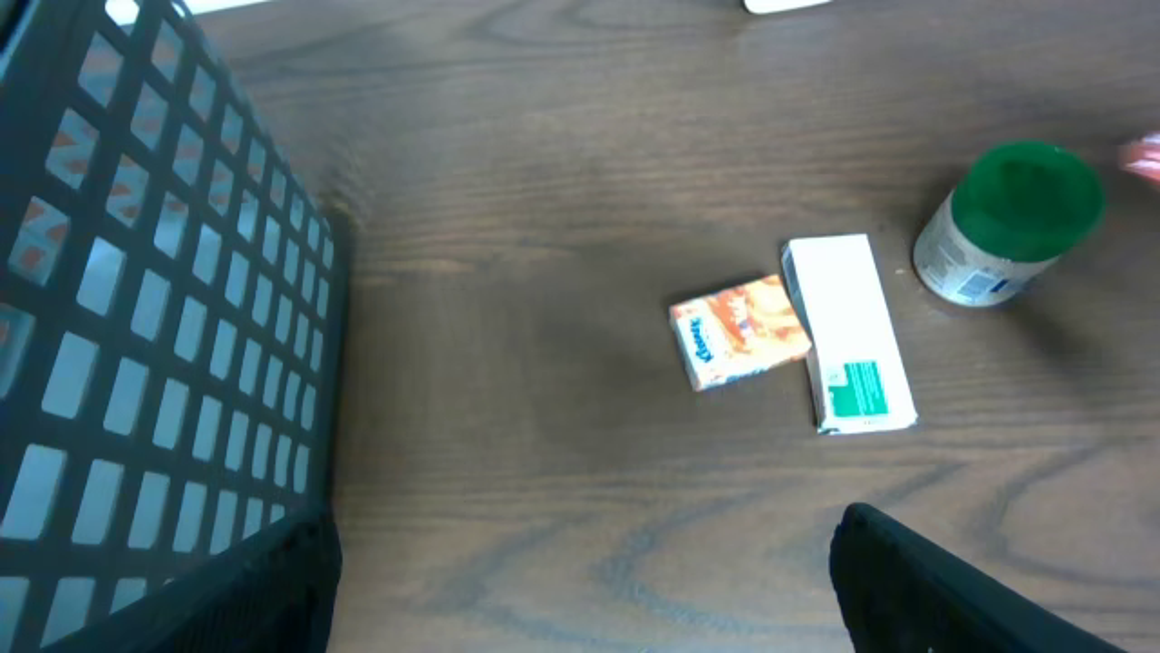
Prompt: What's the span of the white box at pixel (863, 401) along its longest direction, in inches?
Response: ~4.9 in

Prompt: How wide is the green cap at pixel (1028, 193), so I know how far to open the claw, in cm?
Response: ~6.8 cm

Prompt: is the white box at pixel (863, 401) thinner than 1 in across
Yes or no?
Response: No

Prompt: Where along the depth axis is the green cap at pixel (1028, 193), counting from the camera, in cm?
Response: ~31.4 cm

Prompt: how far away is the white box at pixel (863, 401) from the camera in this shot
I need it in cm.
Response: ~34.1 cm

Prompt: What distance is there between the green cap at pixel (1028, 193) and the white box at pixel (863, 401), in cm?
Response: ~14.2 cm

